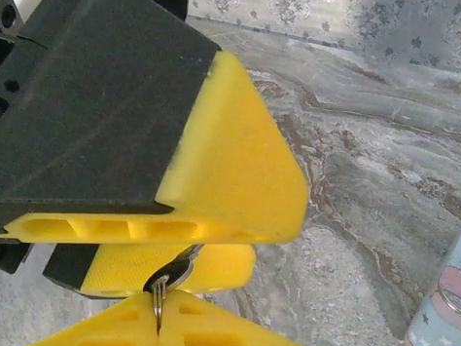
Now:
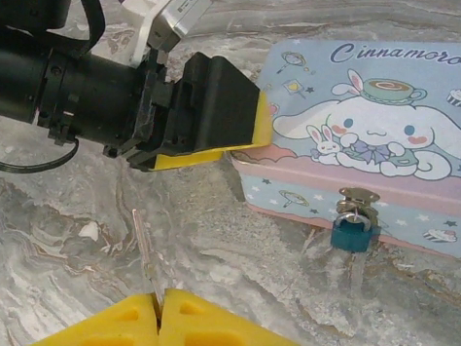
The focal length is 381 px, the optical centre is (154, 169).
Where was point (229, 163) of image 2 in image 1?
[383, 281]
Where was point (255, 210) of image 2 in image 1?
out of view
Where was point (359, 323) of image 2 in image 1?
out of view
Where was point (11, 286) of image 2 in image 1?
hidden
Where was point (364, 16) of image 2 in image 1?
out of view
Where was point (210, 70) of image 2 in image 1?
moved
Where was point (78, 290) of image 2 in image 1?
out of view
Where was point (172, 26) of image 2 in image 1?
moved
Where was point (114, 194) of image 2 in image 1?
hidden
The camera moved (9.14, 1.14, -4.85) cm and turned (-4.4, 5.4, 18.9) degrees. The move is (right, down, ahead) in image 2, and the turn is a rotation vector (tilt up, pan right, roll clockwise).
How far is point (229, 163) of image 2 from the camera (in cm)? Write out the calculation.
Same point in image 1: (383, 281)
Lens distortion: small
With the camera's turn undone = (383, 281) rotated by (4.4, -5.4, -18.9) degrees = (352, 177)
Disparity in x = 352 - 229 = 123 px
Pixels from centre = 352 - 154 = 198 px
Depth = (focal length * move right - pixels from centre * move ahead) / disparity = (381 * 9.14 - 198 * (-4.85)) / 123 = (3482.34 - (-960.3)) / 123 = 4442.64 / 123 = 36.1 cm
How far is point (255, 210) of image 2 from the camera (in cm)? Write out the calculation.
Same point in image 1: out of view, so can't triangulate
Depth: about 31.8 cm
